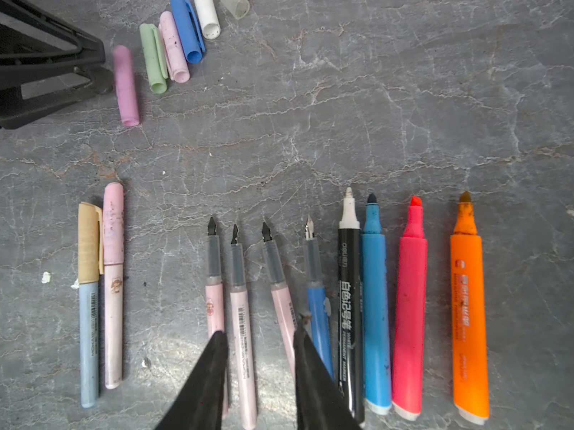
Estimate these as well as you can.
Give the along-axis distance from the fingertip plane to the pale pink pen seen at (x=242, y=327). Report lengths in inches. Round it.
2 in
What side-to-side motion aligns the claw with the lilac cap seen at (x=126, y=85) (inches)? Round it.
left 4 in
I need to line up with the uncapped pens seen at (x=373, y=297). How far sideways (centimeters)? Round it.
right 7 cm
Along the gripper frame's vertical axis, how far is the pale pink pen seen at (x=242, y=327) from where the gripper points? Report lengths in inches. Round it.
down 2 in
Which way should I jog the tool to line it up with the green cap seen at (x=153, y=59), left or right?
left
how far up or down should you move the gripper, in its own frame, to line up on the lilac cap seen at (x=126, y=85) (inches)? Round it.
up 3 in
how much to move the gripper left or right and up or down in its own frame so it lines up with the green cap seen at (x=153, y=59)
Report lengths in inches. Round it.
left 3 in; up 4 in
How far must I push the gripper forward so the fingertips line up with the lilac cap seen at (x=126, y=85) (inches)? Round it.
6 in
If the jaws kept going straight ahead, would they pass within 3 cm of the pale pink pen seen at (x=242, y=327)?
no
